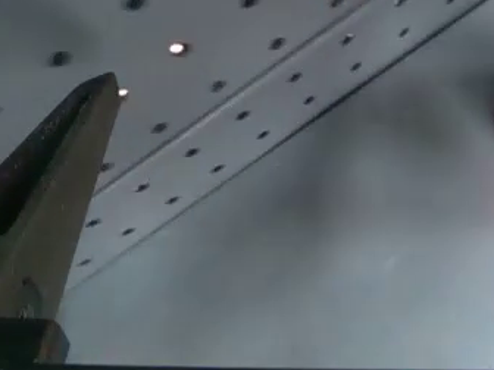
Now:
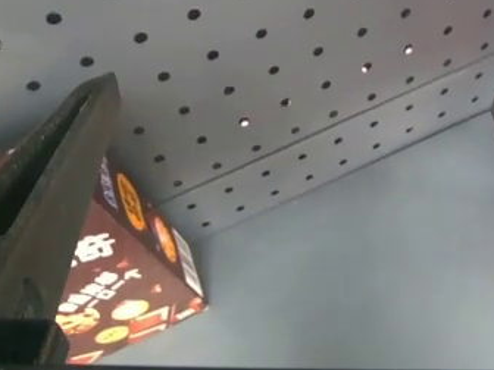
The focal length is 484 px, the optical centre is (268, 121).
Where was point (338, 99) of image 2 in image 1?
[157, 107]
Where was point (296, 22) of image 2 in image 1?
out of view
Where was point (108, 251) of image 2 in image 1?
out of view
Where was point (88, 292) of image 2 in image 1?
out of view
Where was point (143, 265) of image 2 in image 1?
out of view
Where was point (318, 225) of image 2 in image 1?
[200, 265]
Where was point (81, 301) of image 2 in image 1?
out of view
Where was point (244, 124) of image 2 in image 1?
out of view
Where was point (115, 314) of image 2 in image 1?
out of view
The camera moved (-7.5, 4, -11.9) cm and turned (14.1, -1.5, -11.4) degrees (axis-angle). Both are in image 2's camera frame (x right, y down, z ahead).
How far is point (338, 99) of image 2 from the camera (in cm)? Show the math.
Match in image 1: (157, 107)
Lens distortion: small
Corrected for the turn = (157, 107) rotated by (-14.1, 1.5, 11.4) degrees = (161, 206)
Shift in x = 161 - 338 = -177 px
Pixels from centre = 161 - 268 = -107 px
Depth = (focal length * move right - pixels from centre * move ahead) / shift = (484 * (-7.5) - (-107) * (-11.9)) / (-177) = (-3630 - 1273.3) / (-177) = -4903.3 / (-177) = 27.7 cm
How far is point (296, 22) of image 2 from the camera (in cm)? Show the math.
Match in image 1: out of view, so can't triangulate
Depth by eye ≈ 22.7 cm
